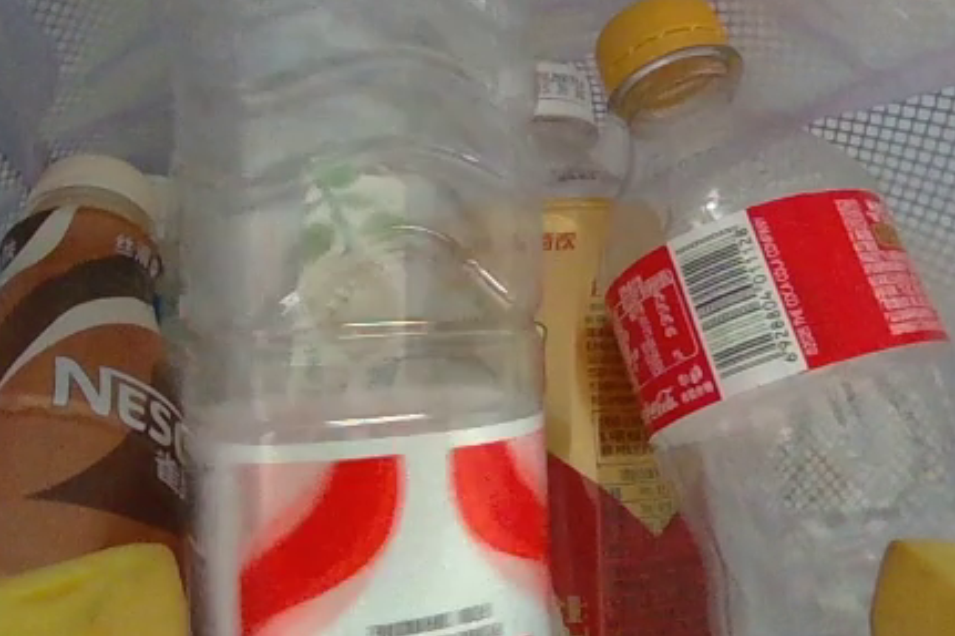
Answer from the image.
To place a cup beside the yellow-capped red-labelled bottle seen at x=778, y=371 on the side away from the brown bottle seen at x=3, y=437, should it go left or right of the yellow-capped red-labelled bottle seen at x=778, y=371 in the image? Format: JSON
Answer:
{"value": "right"}
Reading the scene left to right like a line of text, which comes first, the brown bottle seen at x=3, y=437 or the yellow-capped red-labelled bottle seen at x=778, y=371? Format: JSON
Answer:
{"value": "the brown bottle"}
